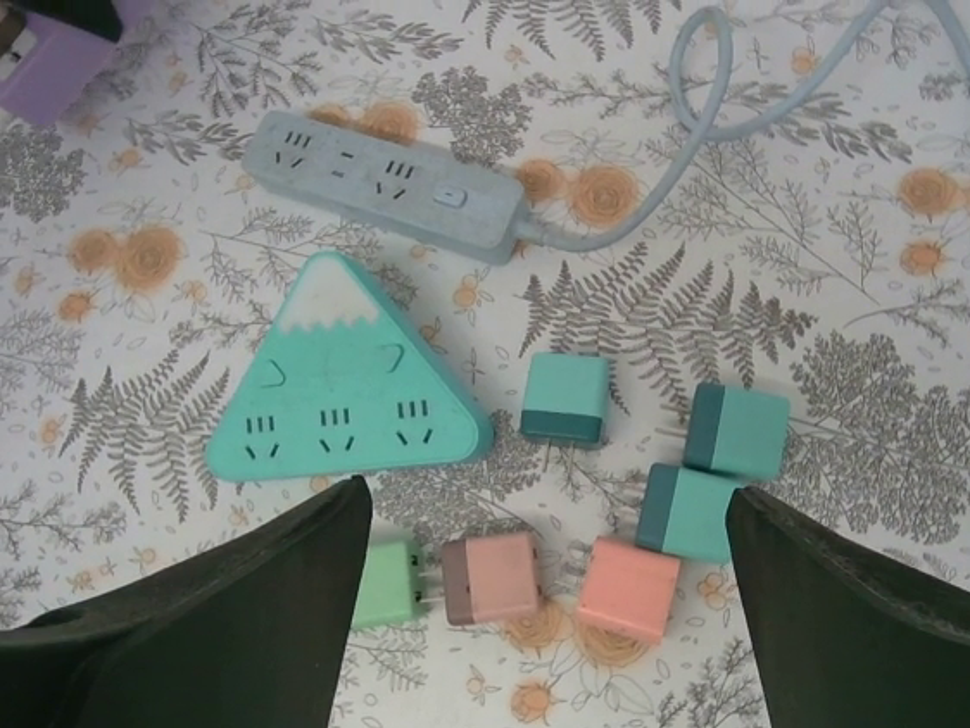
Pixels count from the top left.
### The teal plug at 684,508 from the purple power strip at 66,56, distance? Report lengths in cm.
47 cm

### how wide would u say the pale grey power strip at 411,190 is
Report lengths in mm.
47 mm

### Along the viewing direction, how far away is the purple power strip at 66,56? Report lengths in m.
0.42 m

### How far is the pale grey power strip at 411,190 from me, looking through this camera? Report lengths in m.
0.38 m

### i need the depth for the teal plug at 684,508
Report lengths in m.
0.32 m

